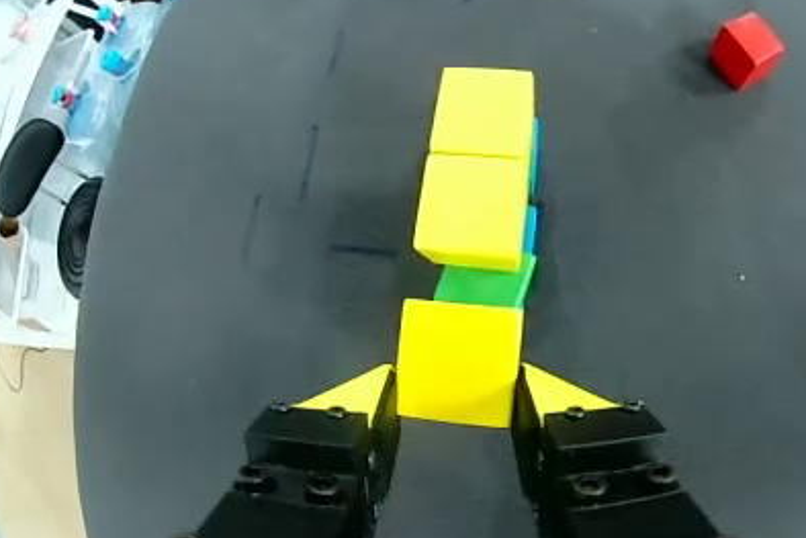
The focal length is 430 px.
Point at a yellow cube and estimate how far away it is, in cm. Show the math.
Position in the image: (459, 350)
Edge pixels: (397, 356), (517, 369)
Size in the image = √((517 − 397)² + (369 − 356)²) = 121 px
Physical size ≈ 2.9 cm
Depth = focal length × physical size / size in the image = 430 × 2.9 / 121 = 10.3 cm
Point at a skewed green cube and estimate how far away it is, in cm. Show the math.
Position in the image: (496, 289)
Edge pixels: (442, 275), (529, 281)
Size in the image = √((529 − 442)² + (281 − 275)²) = 87 px
Physical size ≈ 3.1 cm
Depth = focal length × physical size / size in the image = 430 × 3.1 / 87 = 15.3 cm
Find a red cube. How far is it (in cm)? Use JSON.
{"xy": [749, 50], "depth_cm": 18.3}
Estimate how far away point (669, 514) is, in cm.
5.2
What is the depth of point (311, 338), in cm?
21.4
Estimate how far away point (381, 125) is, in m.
0.240
